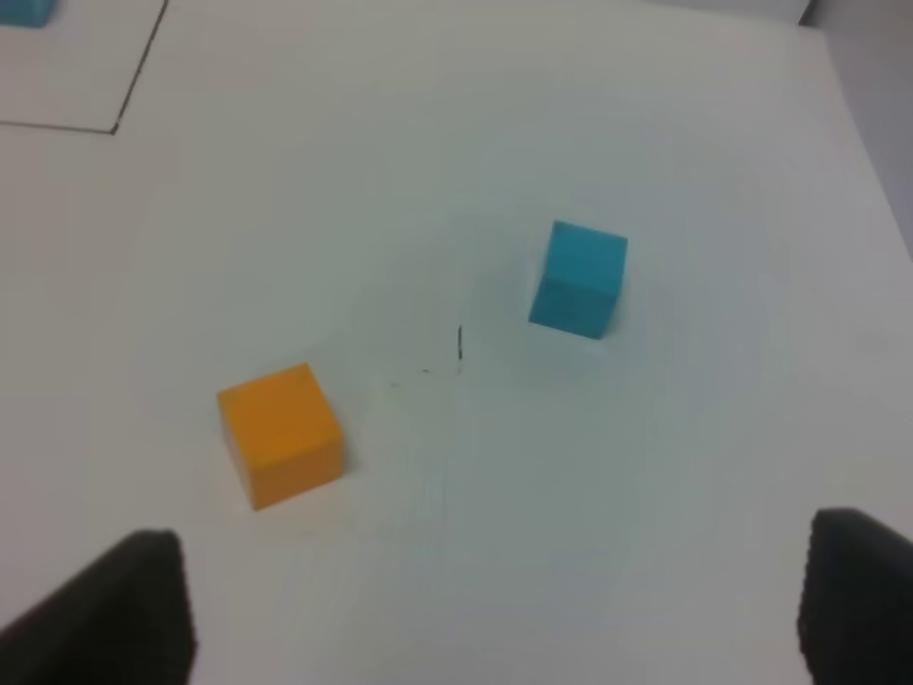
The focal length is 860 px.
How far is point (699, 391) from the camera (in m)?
0.448
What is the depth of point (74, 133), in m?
0.519
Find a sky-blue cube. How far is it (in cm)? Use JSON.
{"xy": [578, 278], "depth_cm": 43.4}
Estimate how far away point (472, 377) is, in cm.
43.6
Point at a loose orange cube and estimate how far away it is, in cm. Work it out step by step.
Pixel: (281, 433)
Opposite edges: (263, 377), (305, 490)
Size in pixels = sqrt((305 - 263)^2 + (490 - 377)^2) = 121 px
Actual size: about 5.3 cm
Distance from the camera = focal length * actual size / size in pixels = 860 * 5.3 / 121 = 37.7 cm
